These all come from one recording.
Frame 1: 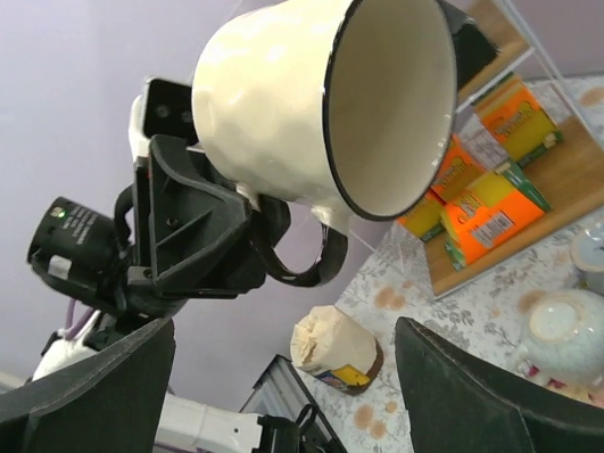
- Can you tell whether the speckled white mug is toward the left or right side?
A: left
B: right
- B: right
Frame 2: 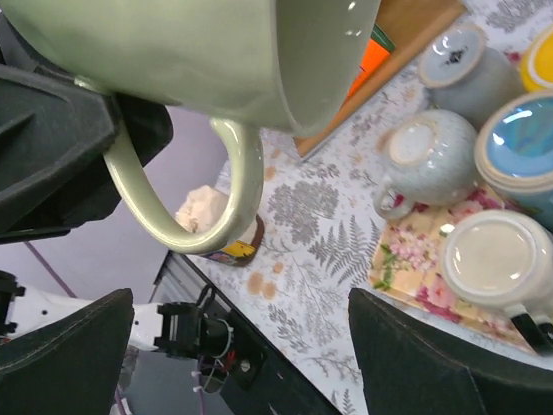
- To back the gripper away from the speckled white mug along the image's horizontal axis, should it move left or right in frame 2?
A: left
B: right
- A: left
